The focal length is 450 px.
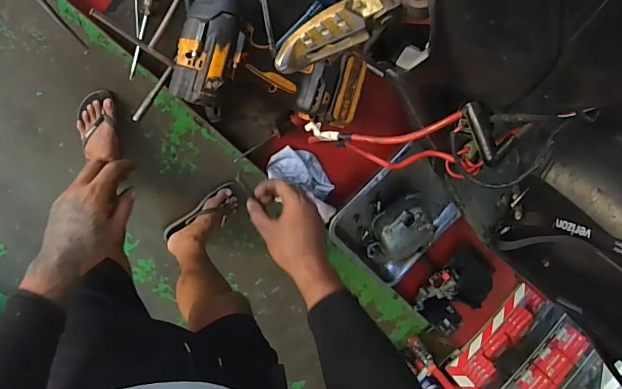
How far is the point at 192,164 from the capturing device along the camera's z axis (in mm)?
1233

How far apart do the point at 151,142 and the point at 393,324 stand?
1.390 metres

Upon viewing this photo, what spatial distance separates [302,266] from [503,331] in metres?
1.703

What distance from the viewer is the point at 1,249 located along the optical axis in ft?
3.511

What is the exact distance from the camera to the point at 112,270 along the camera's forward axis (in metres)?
0.639

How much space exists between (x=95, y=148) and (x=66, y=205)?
0.664m

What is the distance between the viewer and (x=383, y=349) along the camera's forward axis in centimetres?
48.2

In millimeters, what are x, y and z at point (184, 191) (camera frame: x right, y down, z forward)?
(-366, -6, 1271)

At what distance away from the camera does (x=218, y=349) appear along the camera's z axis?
23.75 inches

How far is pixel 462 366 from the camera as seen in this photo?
6.265 ft

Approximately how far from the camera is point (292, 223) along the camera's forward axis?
564 mm

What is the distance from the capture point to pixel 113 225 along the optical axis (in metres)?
0.466

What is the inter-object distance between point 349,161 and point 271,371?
1.339 feet

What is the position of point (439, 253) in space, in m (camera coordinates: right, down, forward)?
(0.315, 0.146, 1.050)

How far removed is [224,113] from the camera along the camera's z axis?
0.671 m

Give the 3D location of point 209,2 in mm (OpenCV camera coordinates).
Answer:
(-116, -233, 499)
